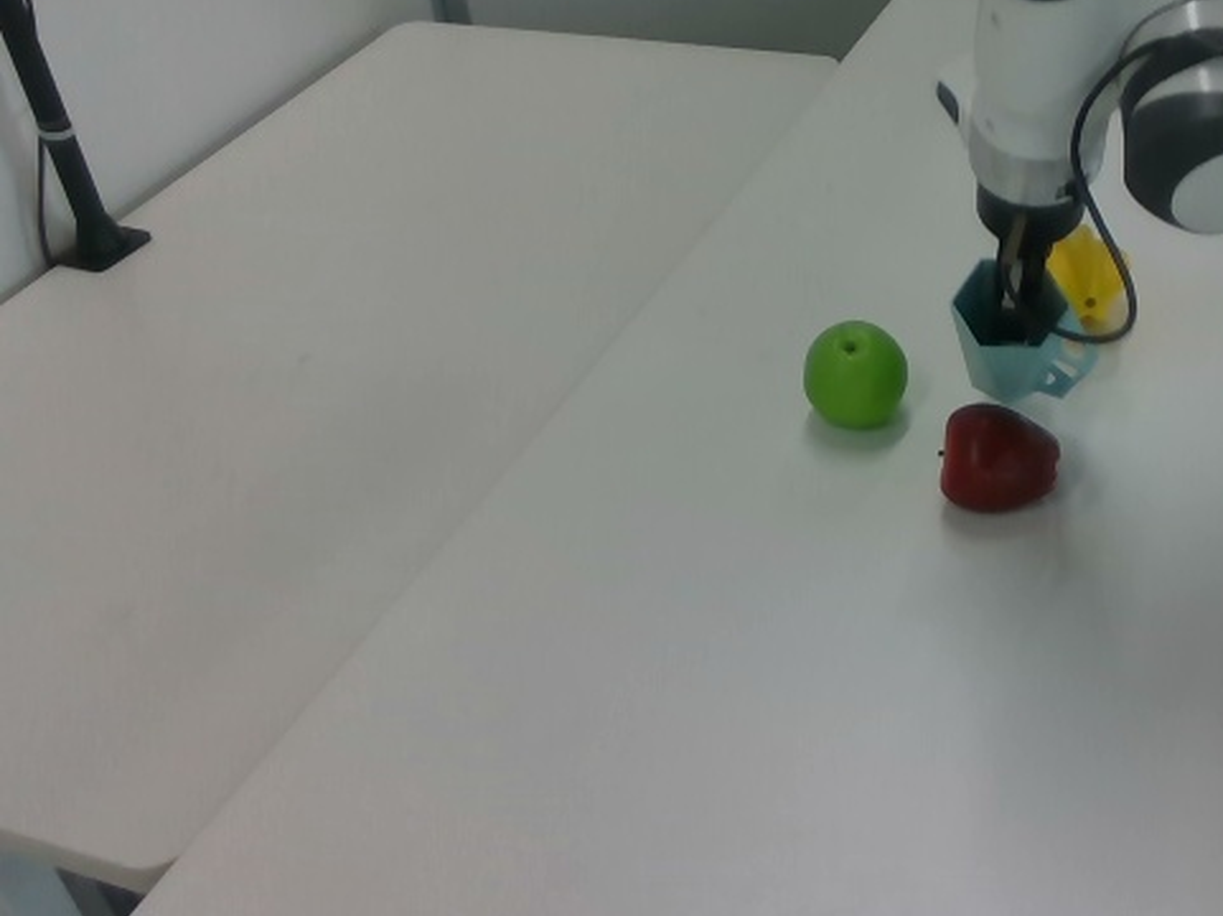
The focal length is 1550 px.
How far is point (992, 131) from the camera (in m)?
0.949
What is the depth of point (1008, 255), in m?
1.050
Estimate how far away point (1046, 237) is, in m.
1.028
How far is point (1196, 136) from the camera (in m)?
0.834
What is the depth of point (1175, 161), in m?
0.845
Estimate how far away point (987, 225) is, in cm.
104.1
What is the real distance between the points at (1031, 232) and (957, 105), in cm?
9.7
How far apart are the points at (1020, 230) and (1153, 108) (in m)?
0.176
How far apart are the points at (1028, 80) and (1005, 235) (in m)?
0.160
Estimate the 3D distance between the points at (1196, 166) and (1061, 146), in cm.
11.9
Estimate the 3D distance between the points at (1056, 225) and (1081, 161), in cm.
6.8
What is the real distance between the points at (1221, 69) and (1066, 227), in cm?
20.0
